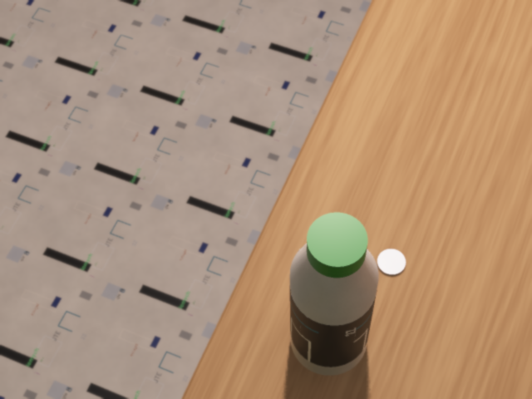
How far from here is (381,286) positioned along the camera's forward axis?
0.598 metres

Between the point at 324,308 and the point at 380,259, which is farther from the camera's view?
the point at 380,259

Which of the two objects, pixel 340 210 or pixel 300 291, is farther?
pixel 340 210

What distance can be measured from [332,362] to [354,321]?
0.190 feet

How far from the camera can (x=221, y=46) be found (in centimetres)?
157.5

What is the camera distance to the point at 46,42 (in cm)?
158.9

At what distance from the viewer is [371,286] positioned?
1.611 ft

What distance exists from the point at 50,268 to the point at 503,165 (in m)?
0.890

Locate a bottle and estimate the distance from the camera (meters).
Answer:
(332, 295), 0.480 meters

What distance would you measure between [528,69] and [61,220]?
35.44 inches

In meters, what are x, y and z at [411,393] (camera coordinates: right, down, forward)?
(0.087, 0.116, 0.564)

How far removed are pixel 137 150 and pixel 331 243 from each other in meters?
1.045

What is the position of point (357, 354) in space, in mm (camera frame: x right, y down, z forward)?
(53, 91, 555)

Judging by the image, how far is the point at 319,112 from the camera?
0.666m

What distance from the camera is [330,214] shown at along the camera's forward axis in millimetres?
472

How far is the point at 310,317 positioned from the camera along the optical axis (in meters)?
0.502

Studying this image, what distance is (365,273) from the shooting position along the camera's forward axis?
0.482 metres

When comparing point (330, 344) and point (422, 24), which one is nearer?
point (330, 344)
